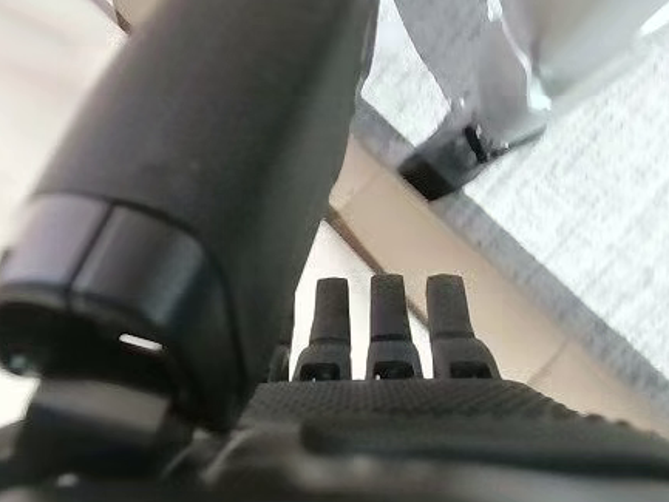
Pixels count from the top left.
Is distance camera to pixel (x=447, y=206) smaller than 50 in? Yep
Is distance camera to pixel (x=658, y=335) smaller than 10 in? Nope
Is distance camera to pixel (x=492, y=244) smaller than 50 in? Yep
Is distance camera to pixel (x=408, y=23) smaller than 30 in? Yep
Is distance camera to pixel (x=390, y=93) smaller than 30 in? Yep
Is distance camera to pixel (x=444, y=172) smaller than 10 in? Nope
